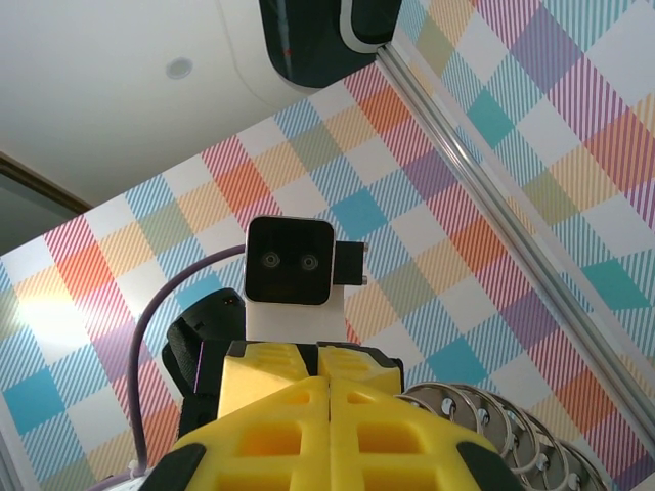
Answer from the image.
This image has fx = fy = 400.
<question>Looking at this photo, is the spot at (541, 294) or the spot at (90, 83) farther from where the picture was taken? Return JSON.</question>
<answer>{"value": "spot at (90, 83)"}</answer>
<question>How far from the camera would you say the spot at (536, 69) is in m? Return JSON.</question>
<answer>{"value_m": 0.577}</answer>
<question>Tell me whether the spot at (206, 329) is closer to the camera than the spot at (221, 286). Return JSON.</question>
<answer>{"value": true}</answer>
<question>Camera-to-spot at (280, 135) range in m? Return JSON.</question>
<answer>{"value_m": 0.855}</answer>
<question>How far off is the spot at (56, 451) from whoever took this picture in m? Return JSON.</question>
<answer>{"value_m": 0.705}</answer>
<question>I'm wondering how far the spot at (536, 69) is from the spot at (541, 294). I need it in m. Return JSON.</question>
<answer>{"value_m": 0.427}</answer>
